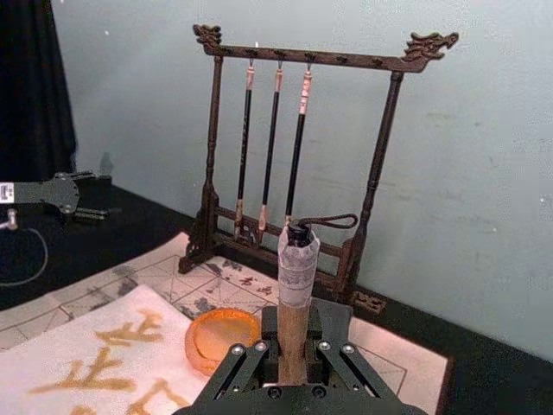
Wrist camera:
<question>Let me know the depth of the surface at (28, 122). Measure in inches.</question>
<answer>About 35.4 in.</answer>
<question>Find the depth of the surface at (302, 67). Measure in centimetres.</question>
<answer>Its depth is about 54.0 cm.</answer>
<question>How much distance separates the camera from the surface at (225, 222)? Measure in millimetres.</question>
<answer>Estimated at 722 mm.</answer>
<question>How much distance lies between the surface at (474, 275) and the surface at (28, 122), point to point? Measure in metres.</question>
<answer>Looks like 1.078 m.</answer>
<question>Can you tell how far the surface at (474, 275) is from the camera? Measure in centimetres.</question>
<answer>Close to 47.5 cm.</answer>
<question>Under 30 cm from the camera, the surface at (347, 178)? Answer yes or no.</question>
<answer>No.</answer>
